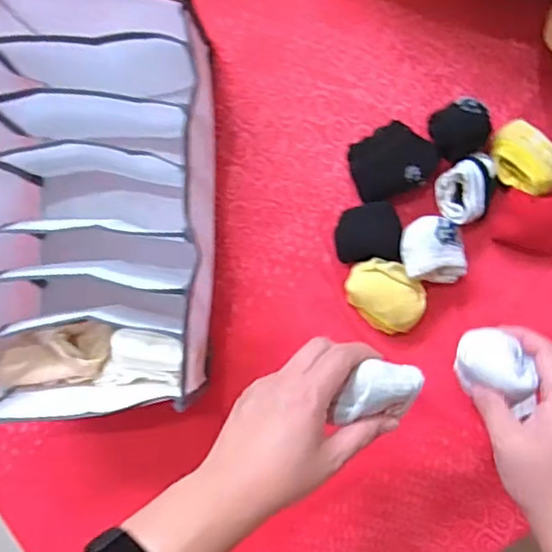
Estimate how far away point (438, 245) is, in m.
0.573
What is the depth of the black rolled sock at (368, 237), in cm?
60.4
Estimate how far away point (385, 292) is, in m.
0.588
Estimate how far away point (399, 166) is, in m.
0.576
